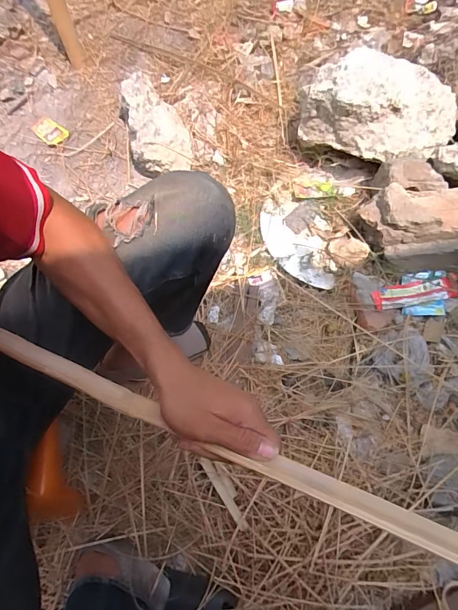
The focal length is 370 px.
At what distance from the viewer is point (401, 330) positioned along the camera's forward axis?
0.868 metres

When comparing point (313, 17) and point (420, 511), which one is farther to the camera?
point (313, 17)

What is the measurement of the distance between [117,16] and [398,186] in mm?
1031

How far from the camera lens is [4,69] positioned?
1.127 meters

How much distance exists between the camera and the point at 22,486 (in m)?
0.470

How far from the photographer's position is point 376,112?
89.5 centimetres

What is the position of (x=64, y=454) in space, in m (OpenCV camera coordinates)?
(-0.335, 0.304, 0.736)

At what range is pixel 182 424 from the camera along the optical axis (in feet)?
1.046

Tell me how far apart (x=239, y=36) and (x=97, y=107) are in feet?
1.601

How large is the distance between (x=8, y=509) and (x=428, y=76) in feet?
3.974

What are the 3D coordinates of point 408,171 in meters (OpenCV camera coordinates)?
(0.408, -0.303, 0.875)

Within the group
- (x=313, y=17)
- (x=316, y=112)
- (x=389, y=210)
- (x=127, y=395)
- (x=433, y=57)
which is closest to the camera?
(x=127, y=395)

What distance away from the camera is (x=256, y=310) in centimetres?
87.6

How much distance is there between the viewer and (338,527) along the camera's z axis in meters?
0.653

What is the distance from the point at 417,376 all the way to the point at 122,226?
697 millimetres

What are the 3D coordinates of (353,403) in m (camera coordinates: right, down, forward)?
(0.271, 0.216, 0.809)

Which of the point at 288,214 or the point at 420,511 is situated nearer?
the point at 420,511

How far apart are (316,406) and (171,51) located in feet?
3.652

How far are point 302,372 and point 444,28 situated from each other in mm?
1169

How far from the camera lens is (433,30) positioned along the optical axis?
1219mm

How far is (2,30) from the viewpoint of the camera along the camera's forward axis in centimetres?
110.6

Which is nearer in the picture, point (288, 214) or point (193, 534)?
point (193, 534)

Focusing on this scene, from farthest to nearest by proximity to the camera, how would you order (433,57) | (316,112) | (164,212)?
(433,57)
(316,112)
(164,212)
